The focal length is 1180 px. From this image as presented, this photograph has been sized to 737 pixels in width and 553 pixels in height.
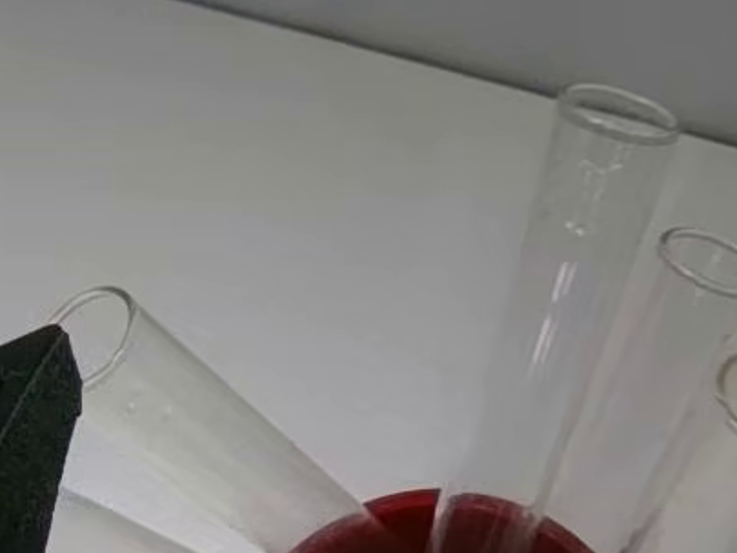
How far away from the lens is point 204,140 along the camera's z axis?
40.6 cm

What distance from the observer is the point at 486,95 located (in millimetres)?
405

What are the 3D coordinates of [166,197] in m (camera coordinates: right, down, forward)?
(-0.065, -0.025, 0.396)

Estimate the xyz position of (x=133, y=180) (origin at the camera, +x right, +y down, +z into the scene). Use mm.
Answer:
(-77, -31, 400)

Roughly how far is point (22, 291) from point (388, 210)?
0.389 ft

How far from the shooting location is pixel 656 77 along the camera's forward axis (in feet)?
1.23

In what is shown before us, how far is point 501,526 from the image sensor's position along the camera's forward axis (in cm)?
23.9

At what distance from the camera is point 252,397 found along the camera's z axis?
0.35 meters

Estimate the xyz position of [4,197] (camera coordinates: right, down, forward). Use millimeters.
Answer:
(-119, -25, 401)

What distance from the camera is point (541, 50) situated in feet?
1.27

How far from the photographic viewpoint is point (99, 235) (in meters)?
0.39

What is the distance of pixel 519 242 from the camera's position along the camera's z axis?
368 mm

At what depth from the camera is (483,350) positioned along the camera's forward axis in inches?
13.94
